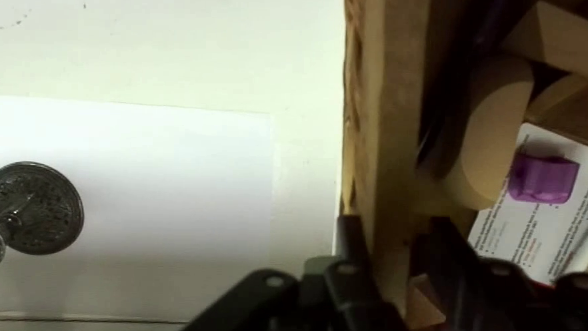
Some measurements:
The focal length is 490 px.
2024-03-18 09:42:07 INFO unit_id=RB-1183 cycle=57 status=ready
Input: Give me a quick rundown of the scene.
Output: On the left there's a plain white sheet on a pale surface, with a dark round patterned object at the edge. On the right is a wooden-sided container holding tan pieces, a small purple item and some printed text. Black gripper fingers show along the bottom.
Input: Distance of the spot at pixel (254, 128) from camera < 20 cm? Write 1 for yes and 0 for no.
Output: 0
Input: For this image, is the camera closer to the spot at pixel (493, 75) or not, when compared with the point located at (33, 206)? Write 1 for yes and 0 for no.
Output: 1
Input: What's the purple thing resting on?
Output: It's on a white card with printed text.
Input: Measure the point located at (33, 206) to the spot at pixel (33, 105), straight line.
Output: approx. 9.4 cm
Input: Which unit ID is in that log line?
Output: RB-1183
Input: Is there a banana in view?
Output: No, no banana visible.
